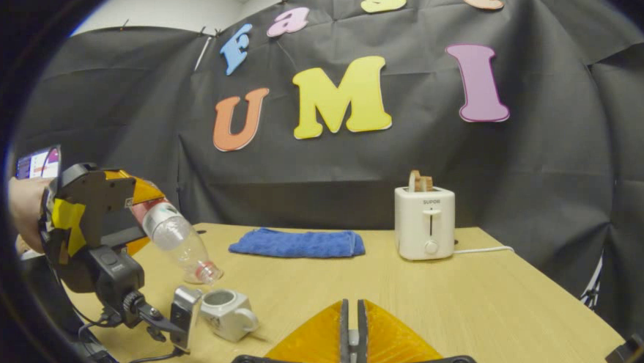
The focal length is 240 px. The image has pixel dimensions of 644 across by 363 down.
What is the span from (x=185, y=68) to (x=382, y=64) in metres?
1.238

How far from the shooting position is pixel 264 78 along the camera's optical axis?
0.948 metres

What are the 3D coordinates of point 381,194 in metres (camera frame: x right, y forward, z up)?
(0.182, 0.699, -0.045)

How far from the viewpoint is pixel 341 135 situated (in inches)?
30.09

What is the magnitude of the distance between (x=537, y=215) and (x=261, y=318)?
29.21 inches

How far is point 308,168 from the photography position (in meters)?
0.811

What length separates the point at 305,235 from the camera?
662 millimetres

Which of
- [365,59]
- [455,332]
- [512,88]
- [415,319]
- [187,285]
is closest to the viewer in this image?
[455,332]

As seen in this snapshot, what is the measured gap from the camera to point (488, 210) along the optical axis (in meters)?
0.564

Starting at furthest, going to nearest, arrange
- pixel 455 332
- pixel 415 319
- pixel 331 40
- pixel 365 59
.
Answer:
pixel 331 40
pixel 365 59
pixel 415 319
pixel 455 332

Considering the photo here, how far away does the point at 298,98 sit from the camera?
0.851 m

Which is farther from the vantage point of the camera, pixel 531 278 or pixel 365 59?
pixel 365 59

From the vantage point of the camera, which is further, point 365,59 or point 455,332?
point 365,59

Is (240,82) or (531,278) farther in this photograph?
(240,82)

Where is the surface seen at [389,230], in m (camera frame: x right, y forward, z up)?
(0.213, 0.706, -0.177)

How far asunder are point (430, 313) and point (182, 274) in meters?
0.502

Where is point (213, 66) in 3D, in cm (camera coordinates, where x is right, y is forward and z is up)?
(-67.7, 113.1, 78.4)

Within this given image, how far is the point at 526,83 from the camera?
0.424 m

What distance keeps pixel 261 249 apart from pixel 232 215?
48.2 centimetres

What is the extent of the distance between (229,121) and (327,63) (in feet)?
1.734

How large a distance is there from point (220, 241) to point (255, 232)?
13.6cm

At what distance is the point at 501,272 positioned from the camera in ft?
1.017

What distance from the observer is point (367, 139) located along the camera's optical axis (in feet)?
2.360
